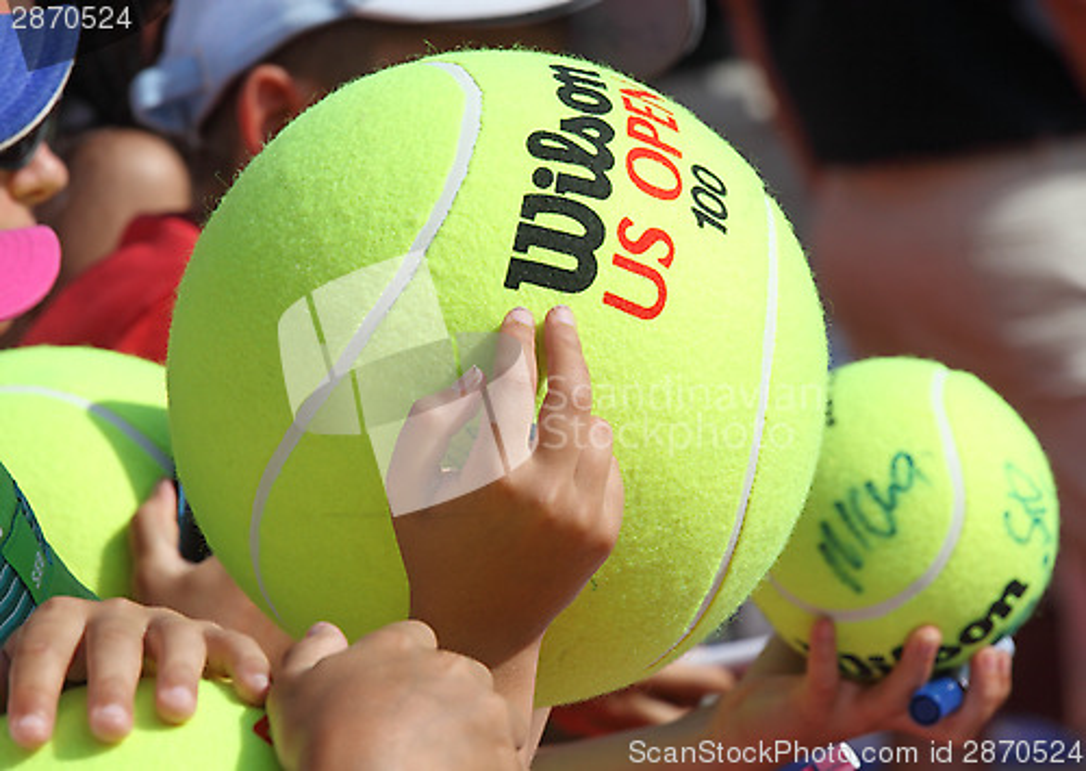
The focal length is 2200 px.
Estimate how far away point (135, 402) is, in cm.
94.9
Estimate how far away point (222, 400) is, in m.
0.788
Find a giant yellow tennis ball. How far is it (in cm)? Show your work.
Position in the image: (422, 300)
Edges: (181, 307), (819, 378)
Apparent size = sqrt((819 - 181)**2 + (378 - 307)**2) = 642 px
Actual size ~ 23.0 cm
Depth = focal length * actual size / apparent size = 2200 * 23.0 / 642 = 78.8 cm
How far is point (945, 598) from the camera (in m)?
1.019
